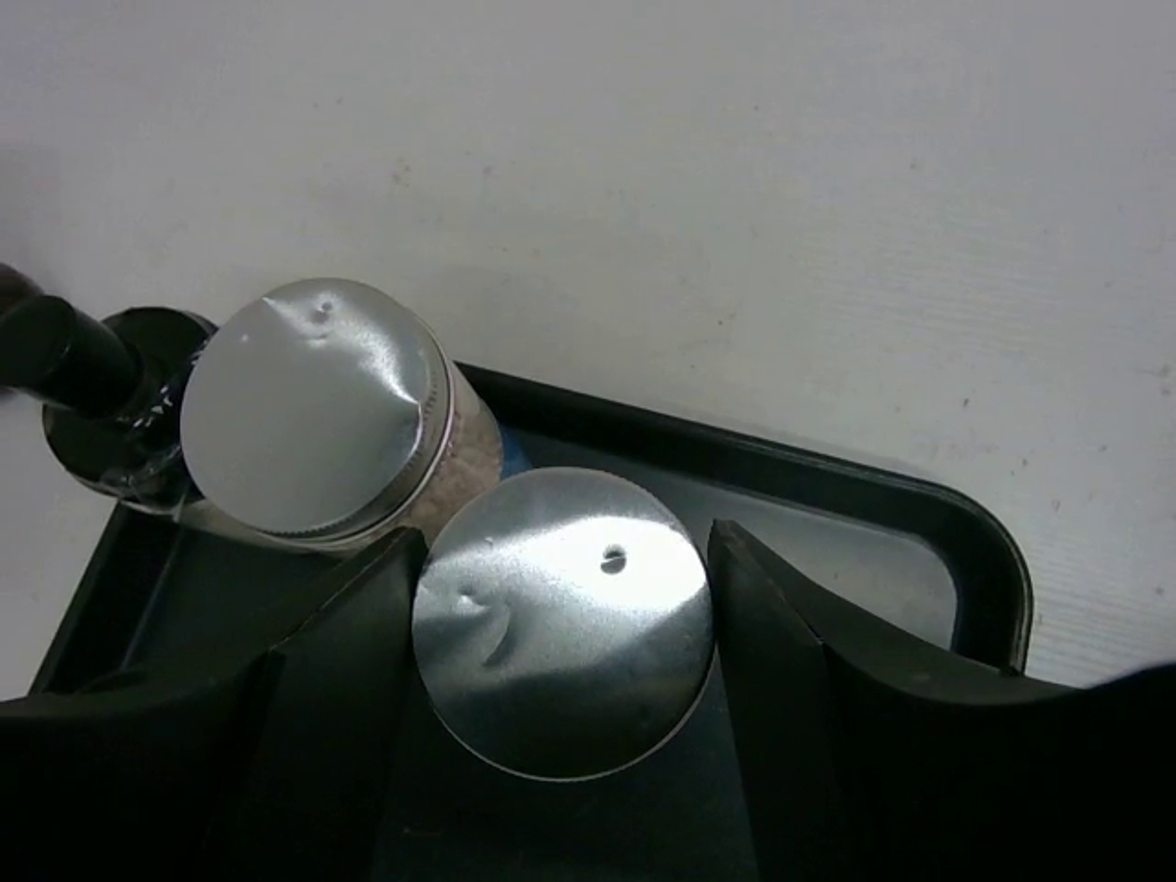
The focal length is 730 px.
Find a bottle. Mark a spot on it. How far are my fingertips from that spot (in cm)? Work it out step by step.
Where the fingertips would meet: pixel (566, 541), depth ≈ 14.9 cm
Bottle: pixel (83, 368), depth ≈ 17.5 cm
Forward = object depth − fingertip depth = 17.5 − 14.9 = 2.6 cm
Right of the fingertips ≈ -12.0 cm
Down from the fingertips ≈ -3.9 cm
Total distance = √(forward² + right² + down²) = √(2.6² + (-12.0)² + (-3.9)²) = 12.9 cm
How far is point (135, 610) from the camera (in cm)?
29.6
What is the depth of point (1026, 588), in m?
0.24
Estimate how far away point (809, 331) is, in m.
0.30
